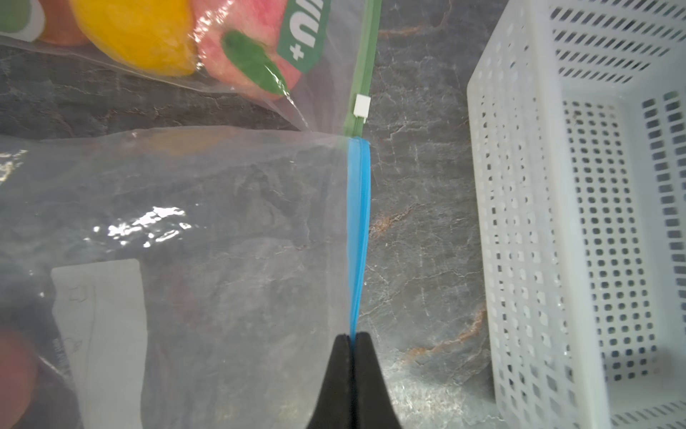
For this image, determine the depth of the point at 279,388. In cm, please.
17.4 cm

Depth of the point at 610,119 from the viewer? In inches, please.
9.9 in

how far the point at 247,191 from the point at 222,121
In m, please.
0.056 m

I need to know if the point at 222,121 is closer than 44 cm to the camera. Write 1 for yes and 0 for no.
1

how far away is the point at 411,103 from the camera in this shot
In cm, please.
22.2 cm

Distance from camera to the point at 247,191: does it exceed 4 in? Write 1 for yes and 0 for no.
1

